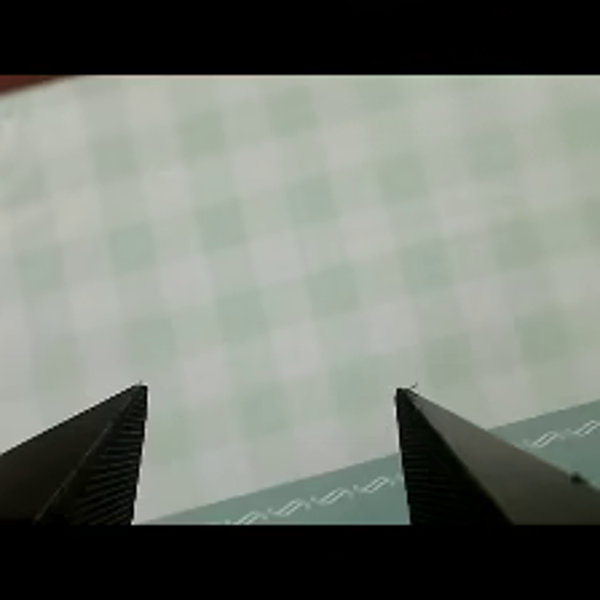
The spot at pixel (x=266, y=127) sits 54.1 cm from the camera.
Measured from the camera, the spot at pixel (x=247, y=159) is 54.0 cm away.
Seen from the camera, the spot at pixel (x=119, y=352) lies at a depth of 52.3 cm.
